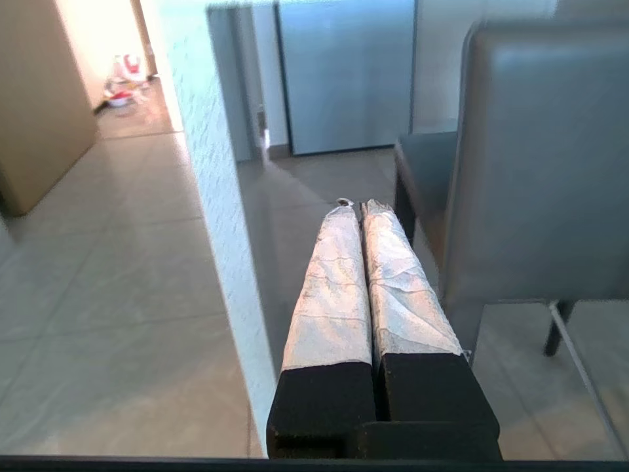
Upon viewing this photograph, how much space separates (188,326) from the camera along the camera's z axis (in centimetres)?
120.7

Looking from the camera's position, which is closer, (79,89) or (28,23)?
(28,23)

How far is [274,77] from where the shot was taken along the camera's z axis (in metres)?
2.058

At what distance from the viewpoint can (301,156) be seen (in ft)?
7.370

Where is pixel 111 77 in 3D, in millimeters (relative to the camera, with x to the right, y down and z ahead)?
(-1692, -1330, 3564)

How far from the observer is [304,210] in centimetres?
176.0

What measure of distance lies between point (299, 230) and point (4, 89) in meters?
1.413

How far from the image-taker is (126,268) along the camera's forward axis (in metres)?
1.476

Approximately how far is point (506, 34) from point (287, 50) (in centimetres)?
182.8

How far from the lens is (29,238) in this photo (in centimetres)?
169.7

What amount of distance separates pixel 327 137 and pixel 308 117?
154 millimetres

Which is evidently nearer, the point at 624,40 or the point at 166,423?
the point at 624,40

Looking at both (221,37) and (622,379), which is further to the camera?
(622,379)

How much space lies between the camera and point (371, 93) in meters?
2.117

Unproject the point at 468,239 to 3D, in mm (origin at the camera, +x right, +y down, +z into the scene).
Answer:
(145, 3, 392)

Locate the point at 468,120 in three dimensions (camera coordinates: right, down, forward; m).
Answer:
(0.126, -0.094, 0.345)

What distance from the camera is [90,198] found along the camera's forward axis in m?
1.963

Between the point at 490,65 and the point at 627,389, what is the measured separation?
38.28 inches

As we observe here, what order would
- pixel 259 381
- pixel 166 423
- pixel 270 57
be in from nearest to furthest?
pixel 259 381, pixel 166 423, pixel 270 57

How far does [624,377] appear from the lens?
960 mm

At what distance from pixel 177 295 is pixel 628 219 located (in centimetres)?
121.0

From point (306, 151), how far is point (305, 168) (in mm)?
179

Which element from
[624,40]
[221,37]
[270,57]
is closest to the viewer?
[624,40]
